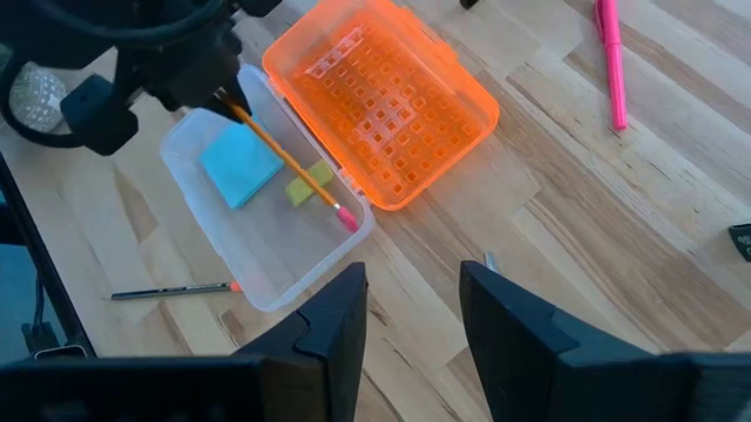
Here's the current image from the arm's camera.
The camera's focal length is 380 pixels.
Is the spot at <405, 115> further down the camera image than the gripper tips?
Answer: no
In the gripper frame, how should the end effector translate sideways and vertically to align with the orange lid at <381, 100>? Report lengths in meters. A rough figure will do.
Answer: left by 0.01 m, then up by 0.03 m
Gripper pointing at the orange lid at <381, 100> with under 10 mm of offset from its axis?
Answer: no
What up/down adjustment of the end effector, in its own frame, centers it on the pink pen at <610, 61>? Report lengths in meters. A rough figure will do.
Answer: up by 0.06 m
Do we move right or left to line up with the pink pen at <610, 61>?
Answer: right
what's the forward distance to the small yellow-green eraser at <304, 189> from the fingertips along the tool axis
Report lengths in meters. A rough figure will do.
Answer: 0.26 m
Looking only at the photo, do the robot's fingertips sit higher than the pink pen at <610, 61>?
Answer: no
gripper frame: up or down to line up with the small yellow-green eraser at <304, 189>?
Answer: down
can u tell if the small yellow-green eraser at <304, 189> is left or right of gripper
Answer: left
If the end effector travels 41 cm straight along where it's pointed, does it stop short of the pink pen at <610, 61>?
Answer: no
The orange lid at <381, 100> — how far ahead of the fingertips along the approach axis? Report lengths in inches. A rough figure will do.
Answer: 12 in
